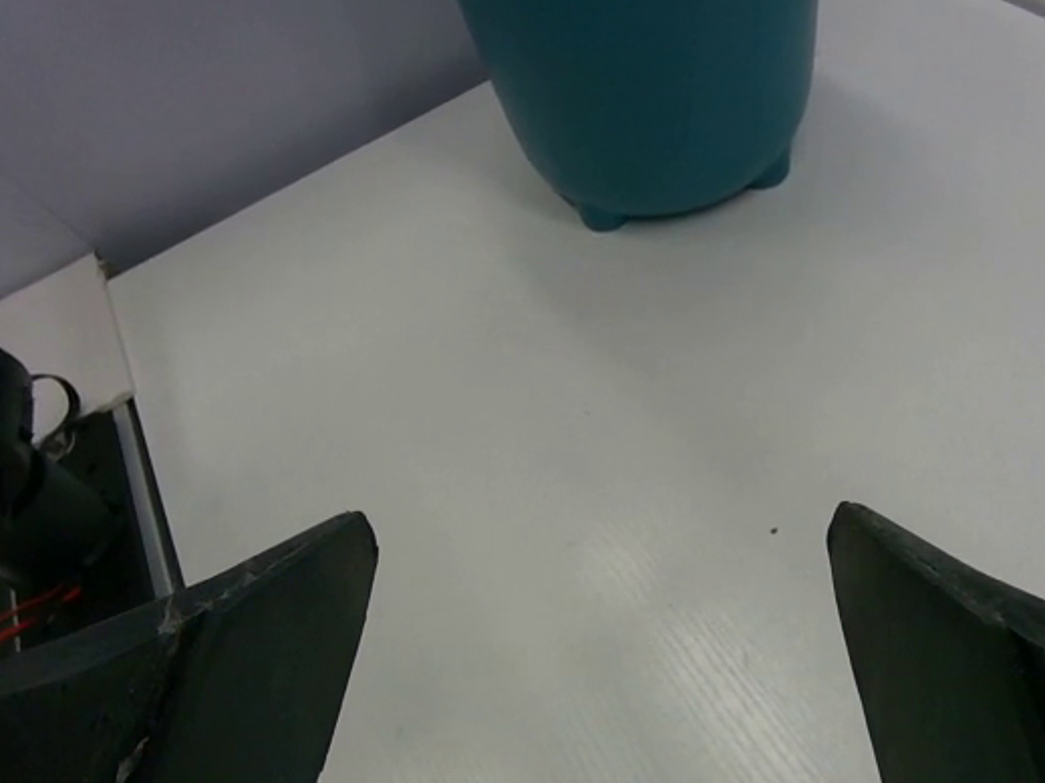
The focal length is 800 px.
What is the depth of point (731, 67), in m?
0.42
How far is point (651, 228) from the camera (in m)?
0.53
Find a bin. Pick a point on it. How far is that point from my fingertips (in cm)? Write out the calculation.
Where the fingertips would meet: at (600, 527), depth ≈ 14.9 cm
Bin: at (645, 77), depth ≈ 42.1 cm
Ahead = object depth − fingertip depth = 42.1 − 14.9 = 27.2 cm
Right of the fingertips ≈ 1.4 cm
Down from the fingertips ≈ -20.3 cm
Total distance = √(ahead² + right² + down²) = √(27.2² + 1.4² + (-20.3)²) = 34.0 cm
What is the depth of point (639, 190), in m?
0.49
